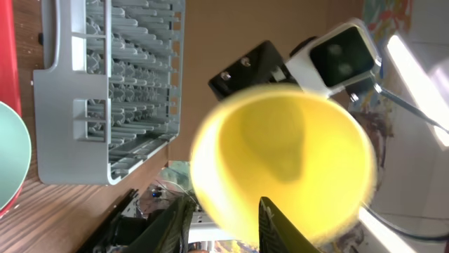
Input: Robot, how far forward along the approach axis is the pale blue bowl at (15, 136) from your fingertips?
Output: 142 millimeters.
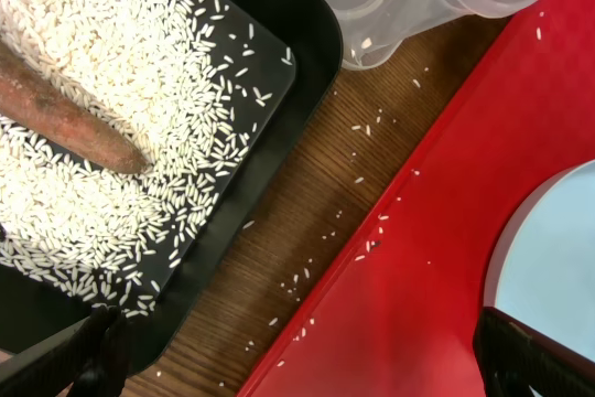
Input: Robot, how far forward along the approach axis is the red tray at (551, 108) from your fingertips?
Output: 172 millimeters.
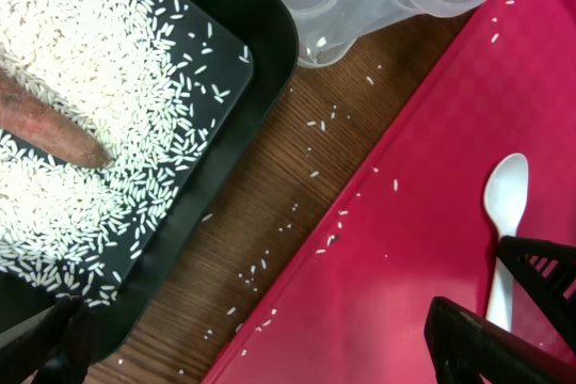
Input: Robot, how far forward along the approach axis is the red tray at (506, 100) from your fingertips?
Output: 174 millimeters.
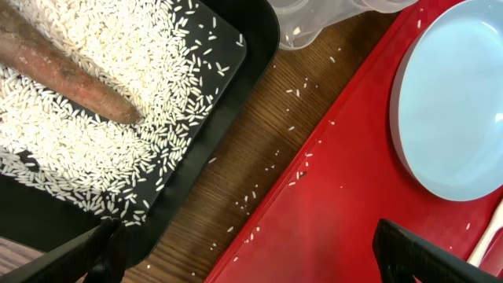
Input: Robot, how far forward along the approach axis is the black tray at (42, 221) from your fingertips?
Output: 46 millimeters.
